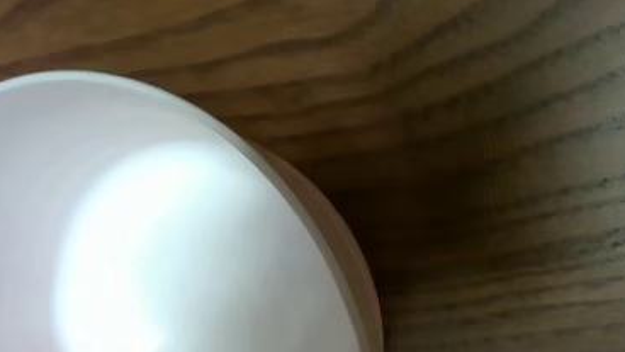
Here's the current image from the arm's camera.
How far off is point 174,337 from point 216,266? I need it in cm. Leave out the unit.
2.4
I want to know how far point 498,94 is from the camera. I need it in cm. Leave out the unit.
12.0
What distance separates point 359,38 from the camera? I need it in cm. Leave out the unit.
13.2
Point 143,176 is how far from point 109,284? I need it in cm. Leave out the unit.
3.2
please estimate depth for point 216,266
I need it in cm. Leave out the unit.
14.2
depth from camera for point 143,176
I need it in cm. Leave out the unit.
14.2
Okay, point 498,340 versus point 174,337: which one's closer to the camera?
point 498,340
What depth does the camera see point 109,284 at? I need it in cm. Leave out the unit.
15.1
